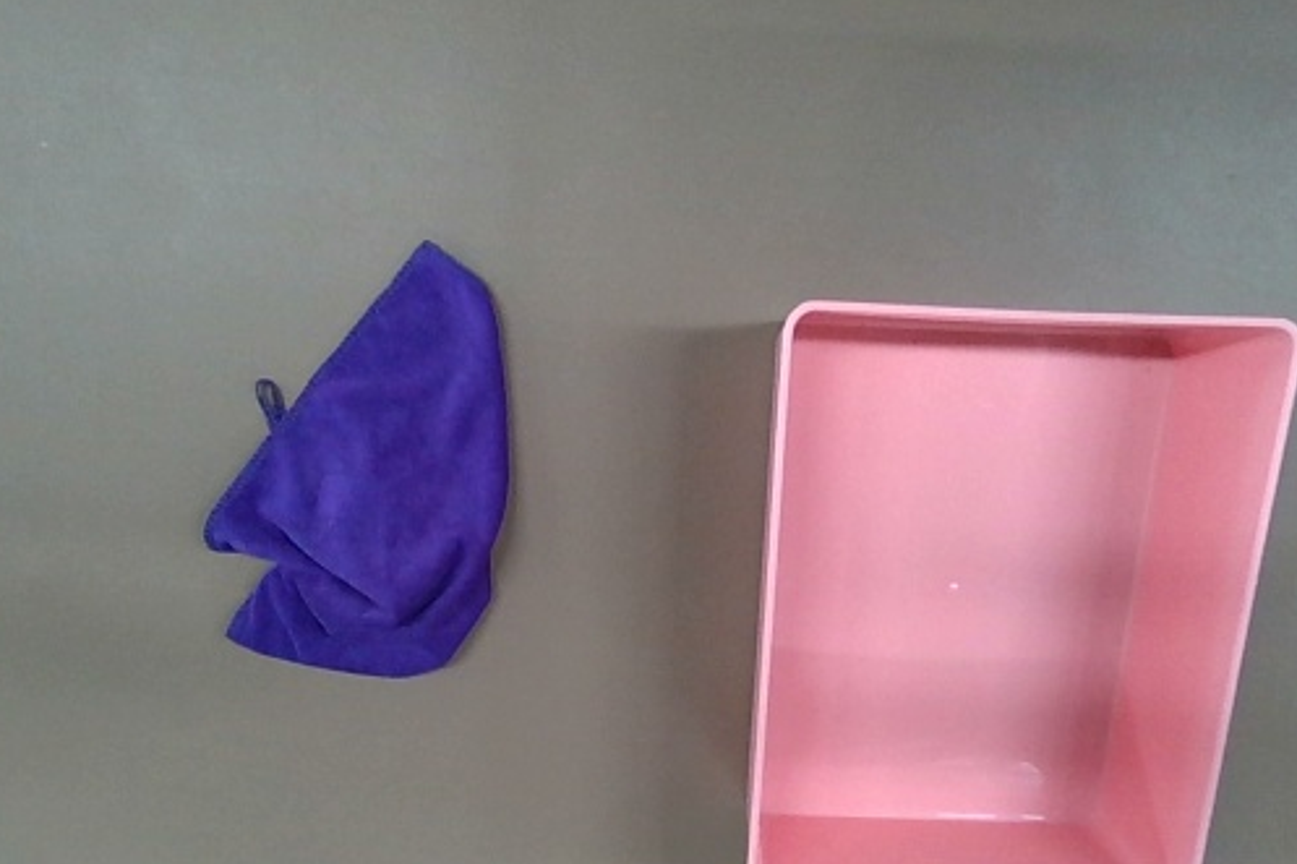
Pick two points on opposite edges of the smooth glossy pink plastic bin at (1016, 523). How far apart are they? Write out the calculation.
Physical span ≈ 24.8 cm
Edges: (763, 606), (1242, 630)
Span in the image = √((1242 - 763)² + (630 - 606)²) = 480 px
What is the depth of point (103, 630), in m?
0.61
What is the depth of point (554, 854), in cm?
64.7
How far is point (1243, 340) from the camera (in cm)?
49.7
